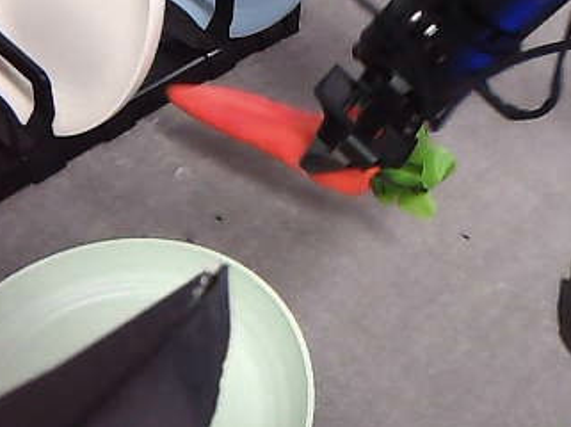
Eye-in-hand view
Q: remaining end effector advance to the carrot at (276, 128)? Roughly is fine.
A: Approximately 37 cm
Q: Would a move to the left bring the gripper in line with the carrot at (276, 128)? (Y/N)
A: Y
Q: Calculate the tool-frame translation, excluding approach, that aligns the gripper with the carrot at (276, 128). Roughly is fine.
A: 8 cm to the left / 11 cm down
